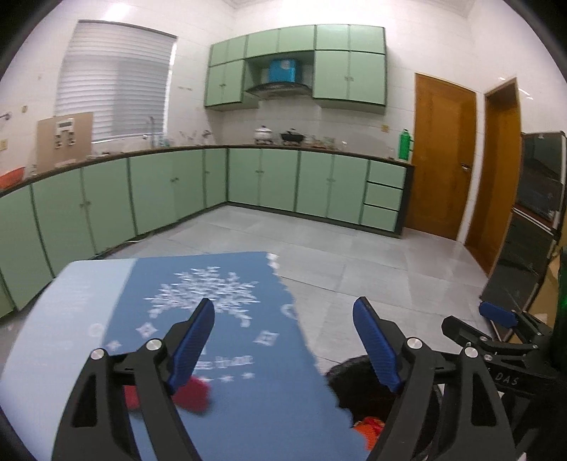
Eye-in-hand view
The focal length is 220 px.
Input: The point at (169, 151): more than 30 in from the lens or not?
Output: Yes
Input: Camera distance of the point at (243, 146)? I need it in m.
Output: About 2.330 m from the camera.
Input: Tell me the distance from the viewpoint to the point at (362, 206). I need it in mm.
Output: Estimated at 2040 mm.
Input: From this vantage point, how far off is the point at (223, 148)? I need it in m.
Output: 2.331 m.
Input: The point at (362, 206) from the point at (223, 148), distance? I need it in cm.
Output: Approximately 169.9 cm.
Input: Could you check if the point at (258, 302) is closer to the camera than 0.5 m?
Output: Yes
